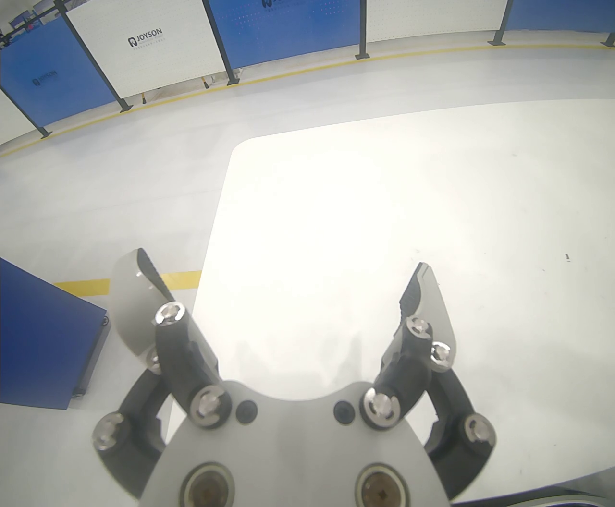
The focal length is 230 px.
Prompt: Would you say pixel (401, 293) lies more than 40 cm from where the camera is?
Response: No

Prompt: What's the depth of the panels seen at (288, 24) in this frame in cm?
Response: Maybe 232.0 cm.

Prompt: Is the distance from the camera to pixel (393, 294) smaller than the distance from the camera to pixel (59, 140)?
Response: Yes

